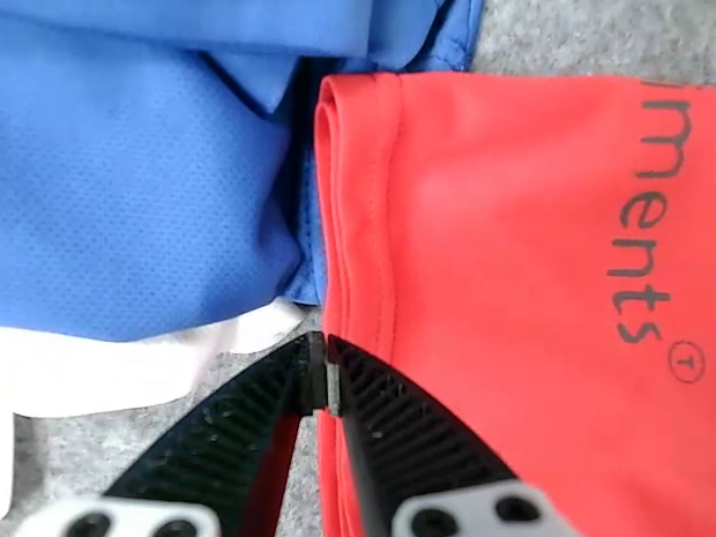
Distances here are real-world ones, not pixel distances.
Q1. Please compute the straight-line distance between pixel (x=538, y=340) and pixel (x=446, y=222).
A1. 4.3 cm

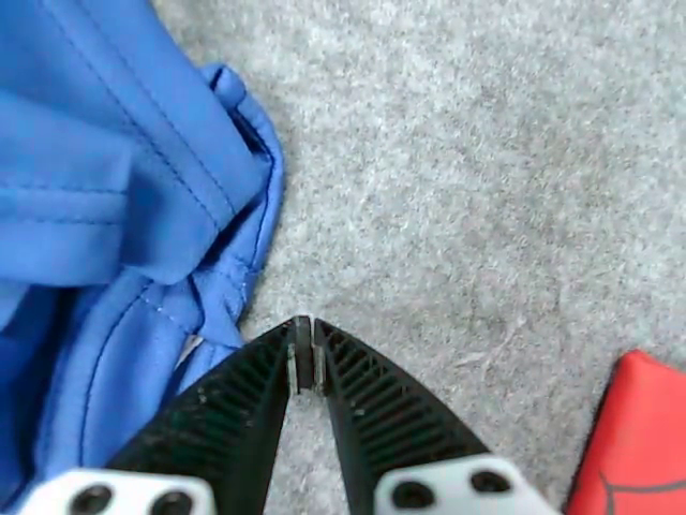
Q2. Please compute the straight-line distance between pixel (x=584, y=199) and pixel (x=150, y=104).
A2. 13.4 cm

